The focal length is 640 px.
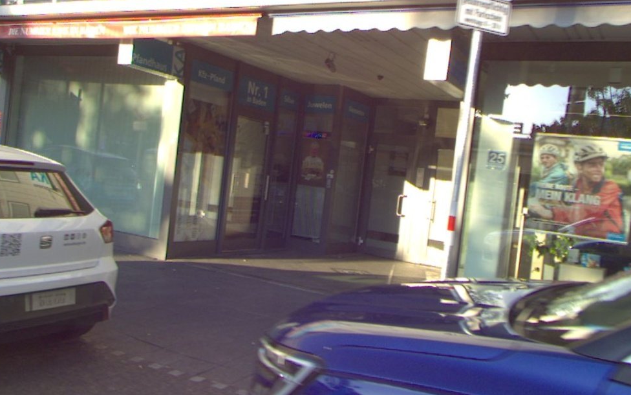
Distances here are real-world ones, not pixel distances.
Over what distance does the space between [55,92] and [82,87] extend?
694 mm

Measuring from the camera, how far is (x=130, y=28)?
7.53 m

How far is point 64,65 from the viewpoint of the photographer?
12080 mm

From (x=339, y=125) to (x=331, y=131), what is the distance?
0.20 metres

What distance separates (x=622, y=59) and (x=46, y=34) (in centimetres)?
687

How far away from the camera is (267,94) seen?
10645 mm

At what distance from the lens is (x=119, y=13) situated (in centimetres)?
743

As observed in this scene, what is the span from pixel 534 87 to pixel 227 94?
4.48 metres

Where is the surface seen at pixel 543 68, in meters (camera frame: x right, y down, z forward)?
(2.58, -1.41, 7.31)

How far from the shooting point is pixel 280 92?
1090cm

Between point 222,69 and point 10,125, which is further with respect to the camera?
point 10,125

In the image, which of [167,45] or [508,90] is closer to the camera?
[508,90]

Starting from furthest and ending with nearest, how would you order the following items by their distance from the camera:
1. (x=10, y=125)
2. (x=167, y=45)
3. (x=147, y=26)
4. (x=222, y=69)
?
(x=10, y=125) > (x=222, y=69) > (x=167, y=45) > (x=147, y=26)

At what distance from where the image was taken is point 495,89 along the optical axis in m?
6.88

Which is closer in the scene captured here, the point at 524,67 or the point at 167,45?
the point at 524,67

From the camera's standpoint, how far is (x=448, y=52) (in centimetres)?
586

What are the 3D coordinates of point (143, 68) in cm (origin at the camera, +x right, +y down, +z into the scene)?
(-218, -157, 797)

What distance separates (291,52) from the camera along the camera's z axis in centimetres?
861

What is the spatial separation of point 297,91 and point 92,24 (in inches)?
169

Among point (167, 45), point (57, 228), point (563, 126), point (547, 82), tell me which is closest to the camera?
point (57, 228)

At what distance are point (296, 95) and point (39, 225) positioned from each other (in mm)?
7721

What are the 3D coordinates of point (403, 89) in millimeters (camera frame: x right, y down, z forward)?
(1483, -1750, 10797)

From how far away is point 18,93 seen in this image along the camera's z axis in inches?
431
